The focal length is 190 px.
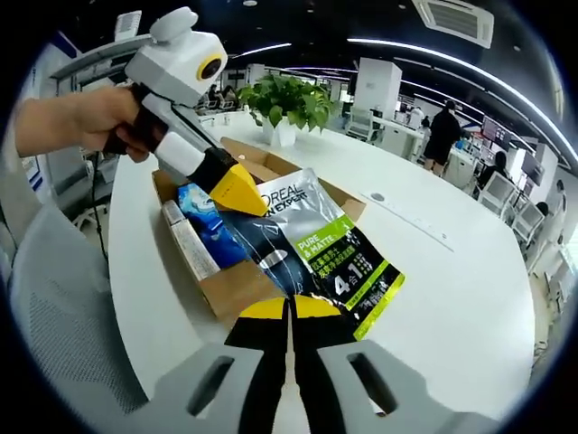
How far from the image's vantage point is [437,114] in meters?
1.69

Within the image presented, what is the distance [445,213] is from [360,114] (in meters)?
3.04

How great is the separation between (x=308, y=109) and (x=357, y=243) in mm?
561

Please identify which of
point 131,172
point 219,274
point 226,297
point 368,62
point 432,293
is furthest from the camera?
point 368,62

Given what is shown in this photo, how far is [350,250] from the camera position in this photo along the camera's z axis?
154 mm

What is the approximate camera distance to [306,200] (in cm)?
17.0

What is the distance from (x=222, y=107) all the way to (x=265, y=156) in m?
5.52

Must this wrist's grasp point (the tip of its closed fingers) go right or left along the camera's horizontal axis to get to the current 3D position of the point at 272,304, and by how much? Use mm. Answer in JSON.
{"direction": "left", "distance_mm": 21}

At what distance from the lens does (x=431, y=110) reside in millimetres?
4255

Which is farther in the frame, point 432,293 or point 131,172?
point 131,172

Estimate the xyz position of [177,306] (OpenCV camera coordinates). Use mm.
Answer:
(-145, 120, 195)

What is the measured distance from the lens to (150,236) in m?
0.28

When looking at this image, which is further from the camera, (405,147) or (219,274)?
(405,147)

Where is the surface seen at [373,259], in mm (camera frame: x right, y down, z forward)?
(75, 41, 156)

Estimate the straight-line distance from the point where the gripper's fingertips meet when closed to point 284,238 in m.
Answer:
0.04

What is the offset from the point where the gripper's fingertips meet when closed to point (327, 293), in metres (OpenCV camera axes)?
(0.017, 0.003, 0.002)

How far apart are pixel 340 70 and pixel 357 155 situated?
6.05 meters

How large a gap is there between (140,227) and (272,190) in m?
0.32

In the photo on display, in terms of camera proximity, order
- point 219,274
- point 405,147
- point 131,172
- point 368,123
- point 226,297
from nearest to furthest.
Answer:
point 219,274 < point 226,297 < point 131,172 < point 405,147 < point 368,123

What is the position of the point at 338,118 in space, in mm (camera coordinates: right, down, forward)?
(1253, -2450, 4373)

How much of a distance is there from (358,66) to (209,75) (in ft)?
20.42

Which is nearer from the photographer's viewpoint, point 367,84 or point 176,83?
point 176,83

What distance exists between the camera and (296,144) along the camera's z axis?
0.78 m

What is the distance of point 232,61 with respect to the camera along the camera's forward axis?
15.731 ft

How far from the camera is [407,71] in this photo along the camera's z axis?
3.70 m

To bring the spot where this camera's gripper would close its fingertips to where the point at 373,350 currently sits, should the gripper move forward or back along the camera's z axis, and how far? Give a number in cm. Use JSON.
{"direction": "back", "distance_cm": 7.7}

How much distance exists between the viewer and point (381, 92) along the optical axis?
403.8 cm
